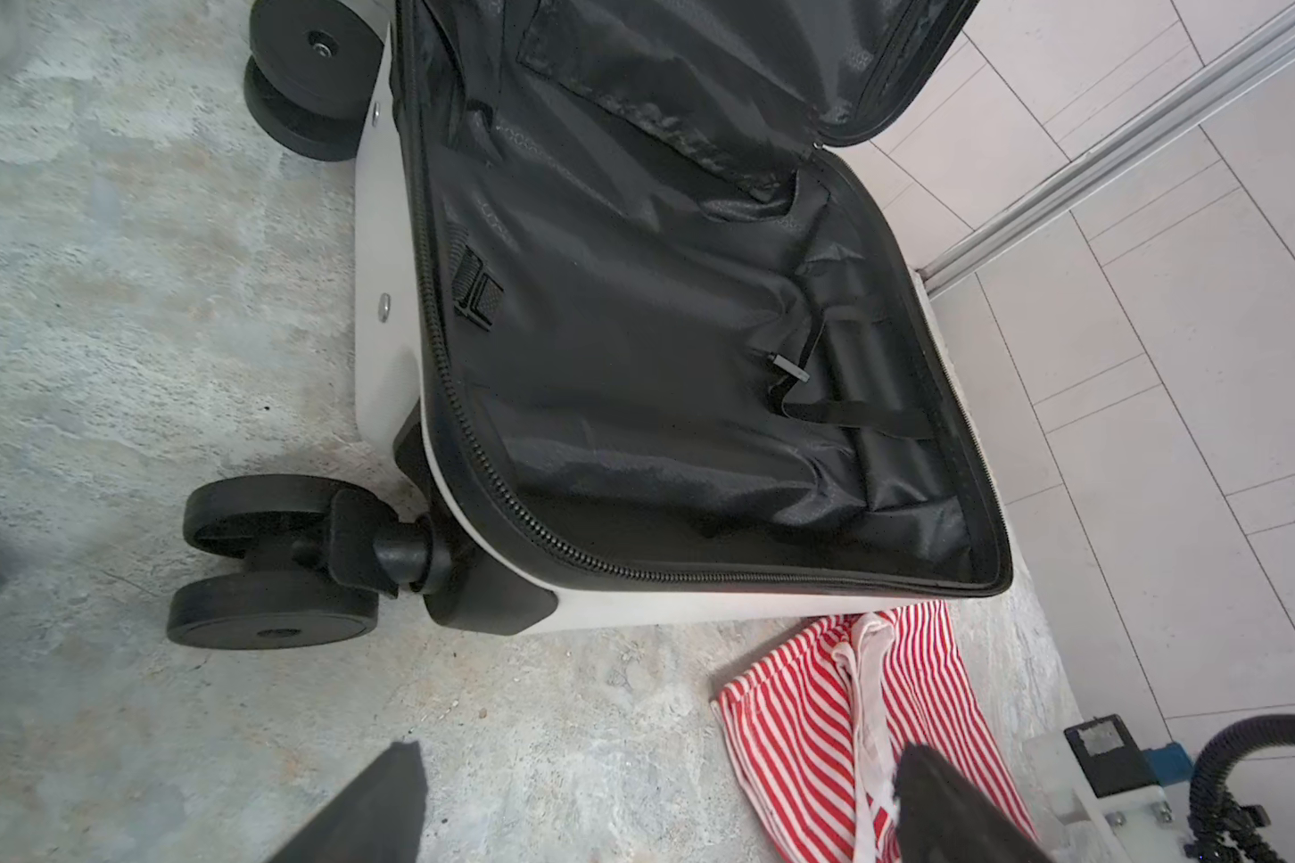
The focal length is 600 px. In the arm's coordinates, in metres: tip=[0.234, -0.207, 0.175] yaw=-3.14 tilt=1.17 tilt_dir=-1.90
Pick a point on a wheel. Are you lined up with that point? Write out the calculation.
Wheel: at (273, 609)
Where the gripper would land if lowered straight down: (355, 826)
Gap right in the image: about -0.048 m
Gap up in the image: about 0.047 m
Image right, in the arm's axes = (cos(yaw), sin(yaw)) = (cos(-3.14), sin(-3.14)) = (-1.000, -0.002)
Image up, in the arm's axes = (-sin(yaw), cos(yaw)) = (0.002, -1.000)
Move = gap right * image right + gap up * image up = -0.048 * (-1.000, -0.002) + 0.047 * (0.002, -1.000) = (0.048, -0.047) m
Target = tip + move = (0.234, -0.207) + (0.048, -0.047) = (0.282, -0.254) m
Distance to move = sqrt(0.048^2 + (-0.047)^2) = 0.067 m
Lined up (within 0.02 m)? 0.067 >= 0.02, so no
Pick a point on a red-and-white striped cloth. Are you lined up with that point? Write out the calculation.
Red-and-white striped cloth: at (861, 686)
Where the gripper would land if lowered straight down: (355, 826)
Gap right in the image: about 0.272 m
Gap up in the image: about 0.072 m
Image right, in the arm's axes = (cos(yaw), sin(yaw)) = (cos(-3.14), sin(-3.14)) = (-1.000, -0.002)
Image up, in the arm's axes = (-sin(yaw), cos(yaw)) = (0.002, -1.000)
Move = gap right * image right + gap up * image up = 0.272 * (-1.000, -0.002) + 0.072 * (0.002, -1.000) = (-0.272, -0.073) m
Target = tip + move = (0.234, -0.207) + (-0.272, -0.073) = (-0.038, -0.280) m
Distance to move = sqrt((-0.272)^2 + (-0.073)^2) = 0.282 m
Lined up (within 0.02 m)? 0.282 >= 0.02, so no
